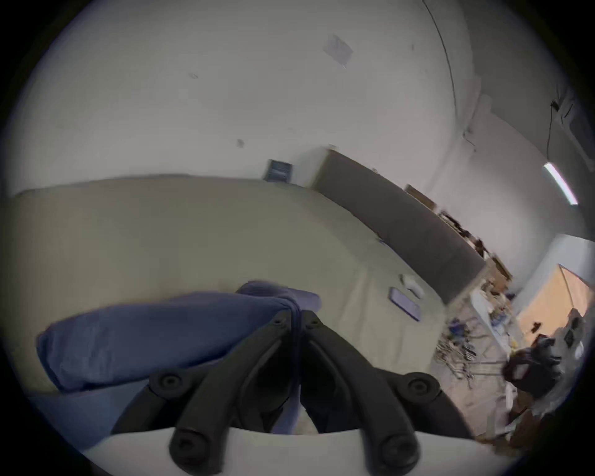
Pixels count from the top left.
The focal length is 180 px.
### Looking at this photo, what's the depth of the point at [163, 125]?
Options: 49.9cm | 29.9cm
49.9cm

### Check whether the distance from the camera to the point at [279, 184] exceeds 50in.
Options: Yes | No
No

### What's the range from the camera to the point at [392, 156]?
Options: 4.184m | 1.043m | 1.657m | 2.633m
1.657m

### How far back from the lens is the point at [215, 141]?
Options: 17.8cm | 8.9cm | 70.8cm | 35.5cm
70.8cm

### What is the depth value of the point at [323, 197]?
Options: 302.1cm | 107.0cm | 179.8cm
107.0cm

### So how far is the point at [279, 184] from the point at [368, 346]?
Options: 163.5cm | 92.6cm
92.6cm

